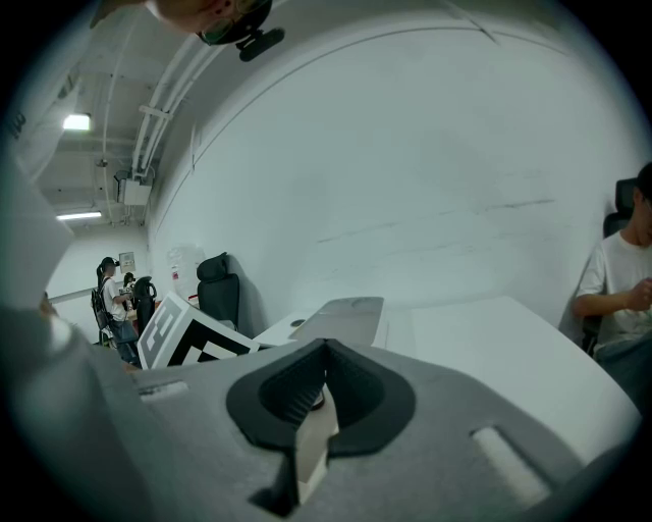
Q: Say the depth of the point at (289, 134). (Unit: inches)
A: Estimated at 25 inches.
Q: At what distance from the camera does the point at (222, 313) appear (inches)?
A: Close to 34 inches.
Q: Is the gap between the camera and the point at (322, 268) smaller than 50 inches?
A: yes
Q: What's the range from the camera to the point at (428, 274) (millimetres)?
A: Approximately 491 millimetres.
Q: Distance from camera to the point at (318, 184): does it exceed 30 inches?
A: no
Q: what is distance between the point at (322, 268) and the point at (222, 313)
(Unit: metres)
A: Best guess: 0.74 metres.
